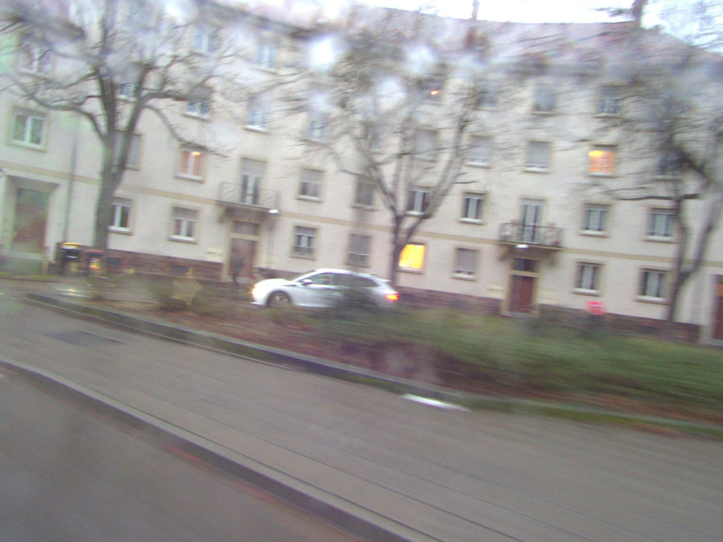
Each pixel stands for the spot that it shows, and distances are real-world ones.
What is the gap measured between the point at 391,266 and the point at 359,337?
15362 mm

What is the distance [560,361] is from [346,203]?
19822 mm

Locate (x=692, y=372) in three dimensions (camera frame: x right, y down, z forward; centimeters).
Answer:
(402, 119, 549)

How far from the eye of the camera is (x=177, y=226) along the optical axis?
22529 millimetres

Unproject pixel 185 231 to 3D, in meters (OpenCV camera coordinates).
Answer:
(-8.95, -1.91, 22.60)

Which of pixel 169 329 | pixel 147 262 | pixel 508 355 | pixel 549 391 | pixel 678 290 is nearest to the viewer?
pixel 549 391

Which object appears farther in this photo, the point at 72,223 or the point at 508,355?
the point at 72,223

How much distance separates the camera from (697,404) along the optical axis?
552cm

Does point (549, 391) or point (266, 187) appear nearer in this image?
point (549, 391)

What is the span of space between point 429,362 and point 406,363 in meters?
0.31

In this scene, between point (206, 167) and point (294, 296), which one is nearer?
point (294, 296)

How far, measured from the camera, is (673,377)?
17.5 feet

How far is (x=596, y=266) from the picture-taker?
24.0 metres

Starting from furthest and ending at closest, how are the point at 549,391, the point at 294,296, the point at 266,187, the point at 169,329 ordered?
the point at 266,187 → the point at 294,296 → the point at 169,329 → the point at 549,391

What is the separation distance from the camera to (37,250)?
66.4 feet

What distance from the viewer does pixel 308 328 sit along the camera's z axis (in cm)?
988

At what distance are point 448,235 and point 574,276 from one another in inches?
271

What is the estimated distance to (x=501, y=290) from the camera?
24.5m

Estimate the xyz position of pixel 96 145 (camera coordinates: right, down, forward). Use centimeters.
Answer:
(-1231, -560, 2063)

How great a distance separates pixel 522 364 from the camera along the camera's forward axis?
537cm

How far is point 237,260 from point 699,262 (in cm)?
1979

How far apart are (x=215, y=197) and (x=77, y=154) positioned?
628 cm

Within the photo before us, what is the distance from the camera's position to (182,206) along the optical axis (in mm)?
22264
